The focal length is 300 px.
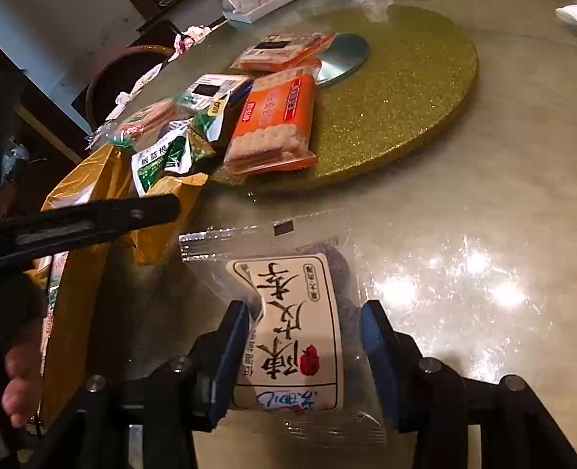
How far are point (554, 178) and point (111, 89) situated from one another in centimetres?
189.0

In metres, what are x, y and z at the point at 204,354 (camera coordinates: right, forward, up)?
(-0.027, 0.085, -0.037)

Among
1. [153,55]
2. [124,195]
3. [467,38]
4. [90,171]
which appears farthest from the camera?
[153,55]

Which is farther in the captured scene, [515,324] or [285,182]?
[285,182]

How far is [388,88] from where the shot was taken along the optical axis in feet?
0.689

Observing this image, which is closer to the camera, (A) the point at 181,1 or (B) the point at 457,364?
(B) the point at 457,364

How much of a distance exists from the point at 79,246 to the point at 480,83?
12.03 inches

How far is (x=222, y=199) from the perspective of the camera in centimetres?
26.1

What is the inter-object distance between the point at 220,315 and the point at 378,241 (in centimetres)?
12.0

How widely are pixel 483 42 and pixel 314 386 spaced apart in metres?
0.343

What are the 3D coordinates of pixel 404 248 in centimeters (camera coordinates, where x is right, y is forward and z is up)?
(6.9, 16.7, -0.9)

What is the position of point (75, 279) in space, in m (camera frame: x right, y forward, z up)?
(-0.186, 0.208, -0.039)

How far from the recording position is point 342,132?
0.208m

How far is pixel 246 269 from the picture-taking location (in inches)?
4.46

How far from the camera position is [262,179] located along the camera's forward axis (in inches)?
8.53

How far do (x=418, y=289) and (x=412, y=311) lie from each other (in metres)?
0.013

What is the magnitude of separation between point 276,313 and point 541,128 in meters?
0.226

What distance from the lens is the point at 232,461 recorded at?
0.147 meters

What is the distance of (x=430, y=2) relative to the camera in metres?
0.286

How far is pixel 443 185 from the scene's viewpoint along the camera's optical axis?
17.3 centimetres

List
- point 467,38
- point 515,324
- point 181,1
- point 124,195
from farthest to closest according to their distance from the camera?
1. point 181,1
2. point 124,195
3. point 467,38
4. point 515,324

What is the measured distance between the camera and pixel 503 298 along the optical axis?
4.96 inches

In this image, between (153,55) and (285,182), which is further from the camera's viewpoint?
(153,55)
